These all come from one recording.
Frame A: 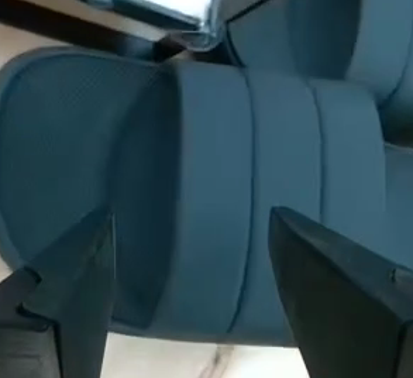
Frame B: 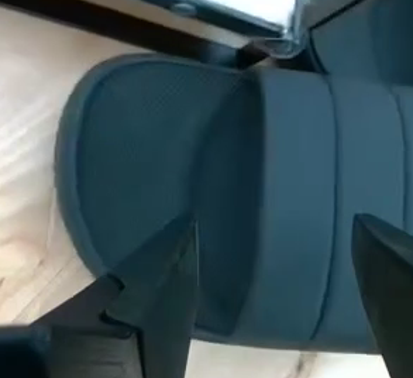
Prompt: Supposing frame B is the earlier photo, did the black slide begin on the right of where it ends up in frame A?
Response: yes

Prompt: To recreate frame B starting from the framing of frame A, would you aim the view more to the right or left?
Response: left

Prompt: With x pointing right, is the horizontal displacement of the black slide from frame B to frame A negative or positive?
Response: negative

